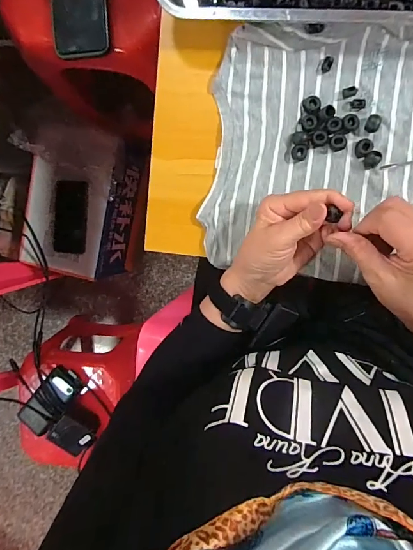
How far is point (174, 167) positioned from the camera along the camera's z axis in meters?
0.42

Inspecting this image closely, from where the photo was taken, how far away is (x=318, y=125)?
37.3cm

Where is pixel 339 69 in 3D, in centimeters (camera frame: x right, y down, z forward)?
(13.8, -21.4, 37.0)

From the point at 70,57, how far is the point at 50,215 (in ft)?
1.42

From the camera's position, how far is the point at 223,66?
0.39 metres

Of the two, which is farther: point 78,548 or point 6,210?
point 6,210

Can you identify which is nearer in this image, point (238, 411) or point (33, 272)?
point (238, 411)

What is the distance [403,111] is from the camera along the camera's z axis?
36.5 centimetres

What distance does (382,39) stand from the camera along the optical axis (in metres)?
0.35

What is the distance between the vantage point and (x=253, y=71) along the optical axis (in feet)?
1.25

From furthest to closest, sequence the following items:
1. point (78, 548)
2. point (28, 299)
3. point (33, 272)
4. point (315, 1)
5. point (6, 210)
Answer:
point (28, 299)
point (6, 210)
point (33, 272)
point (315, 1)
point (78, 548)

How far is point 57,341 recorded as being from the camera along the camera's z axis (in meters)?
1.01

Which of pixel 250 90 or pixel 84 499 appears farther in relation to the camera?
pixel 250 90

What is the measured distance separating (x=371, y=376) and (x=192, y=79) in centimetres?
36.8

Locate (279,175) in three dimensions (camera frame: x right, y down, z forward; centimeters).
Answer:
(8.1, -11.1, 39.6)

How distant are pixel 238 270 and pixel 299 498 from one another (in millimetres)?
213

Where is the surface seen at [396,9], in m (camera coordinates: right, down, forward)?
(0.176, -0.245, 0.327)

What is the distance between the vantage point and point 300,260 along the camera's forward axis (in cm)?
38.3

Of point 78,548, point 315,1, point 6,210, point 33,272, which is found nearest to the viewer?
point 78,548

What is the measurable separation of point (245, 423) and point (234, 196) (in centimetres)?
23.8

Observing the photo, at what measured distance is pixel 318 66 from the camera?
37.1 centimetres

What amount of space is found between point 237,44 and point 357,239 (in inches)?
9.64

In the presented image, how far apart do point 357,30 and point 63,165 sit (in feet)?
2.10
